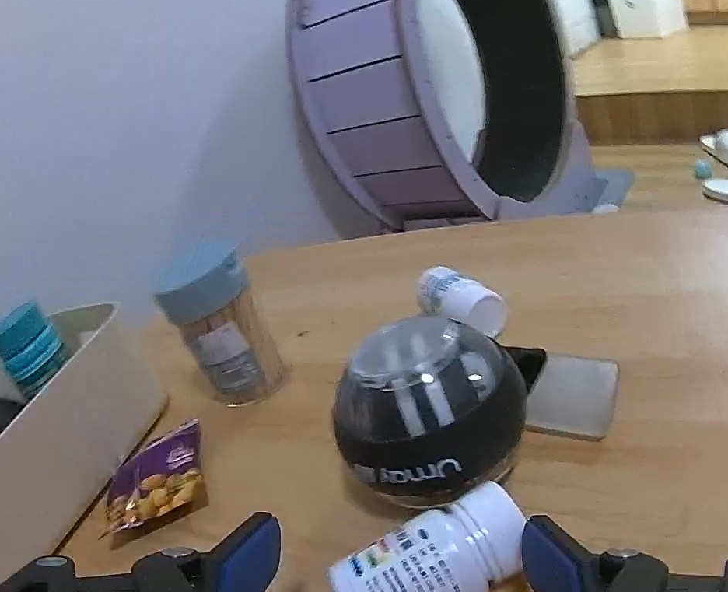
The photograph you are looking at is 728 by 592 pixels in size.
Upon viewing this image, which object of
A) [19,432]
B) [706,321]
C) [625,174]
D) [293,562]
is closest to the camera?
[293,562]

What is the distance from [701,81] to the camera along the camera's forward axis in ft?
5.623

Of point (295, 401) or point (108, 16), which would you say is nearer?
point (295, 401)

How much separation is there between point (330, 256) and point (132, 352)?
17.9 cm

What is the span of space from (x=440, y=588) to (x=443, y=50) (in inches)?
66.54

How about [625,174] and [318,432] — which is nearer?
[318,432]

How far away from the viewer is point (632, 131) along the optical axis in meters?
1.853

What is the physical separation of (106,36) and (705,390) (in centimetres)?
108.9

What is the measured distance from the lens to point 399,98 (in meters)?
1.012

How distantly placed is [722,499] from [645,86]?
2061mm

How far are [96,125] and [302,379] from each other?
84.1 centimetres

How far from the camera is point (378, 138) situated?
3.615 ft

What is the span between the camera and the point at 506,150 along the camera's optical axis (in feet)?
5.184

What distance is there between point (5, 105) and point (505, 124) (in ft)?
4.291

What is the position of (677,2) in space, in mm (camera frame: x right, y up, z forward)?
(1623, 1664, 2518)

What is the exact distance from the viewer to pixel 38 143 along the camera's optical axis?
85.4 cm

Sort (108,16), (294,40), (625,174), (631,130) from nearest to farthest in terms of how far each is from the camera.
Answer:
(108,16) < (294,40) < (625,174) < (631,130)

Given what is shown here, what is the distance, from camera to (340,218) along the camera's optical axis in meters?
1.411

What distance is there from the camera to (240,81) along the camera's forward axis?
3.826ft

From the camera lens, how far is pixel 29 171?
848 millimetres

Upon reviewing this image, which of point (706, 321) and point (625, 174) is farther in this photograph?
point (625, 174)

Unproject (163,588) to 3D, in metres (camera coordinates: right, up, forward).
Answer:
(-0.034, -0.047, 0.083)

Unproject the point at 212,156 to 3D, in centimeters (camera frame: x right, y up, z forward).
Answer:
(-30.5, 28.7, 112.8)
